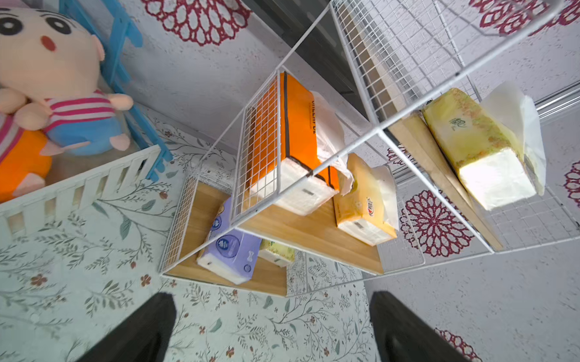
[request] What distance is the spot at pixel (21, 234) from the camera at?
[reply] Its depth is about 10.4 inches.
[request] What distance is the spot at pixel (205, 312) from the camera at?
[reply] Its depth is about 15.5 inches.
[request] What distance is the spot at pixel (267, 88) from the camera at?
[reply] Its depth is about 12.6 inches.
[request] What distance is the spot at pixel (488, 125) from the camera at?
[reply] Its depth is about 9.7 inches.
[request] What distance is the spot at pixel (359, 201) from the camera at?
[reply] Its depth is about 13.4 inches.
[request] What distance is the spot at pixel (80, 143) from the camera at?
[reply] Its depth is about 10.4 inches.
